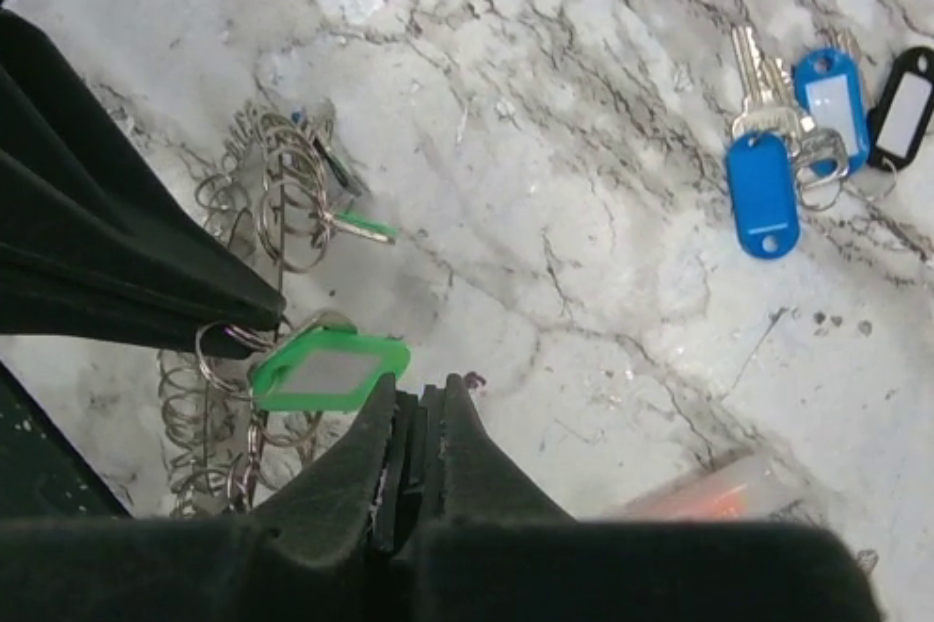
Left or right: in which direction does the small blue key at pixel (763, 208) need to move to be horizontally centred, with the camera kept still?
left
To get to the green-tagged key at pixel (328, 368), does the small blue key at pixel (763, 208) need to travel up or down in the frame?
down
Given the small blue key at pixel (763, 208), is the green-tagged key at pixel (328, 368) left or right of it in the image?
left
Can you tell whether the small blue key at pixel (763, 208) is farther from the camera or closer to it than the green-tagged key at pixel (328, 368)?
farther
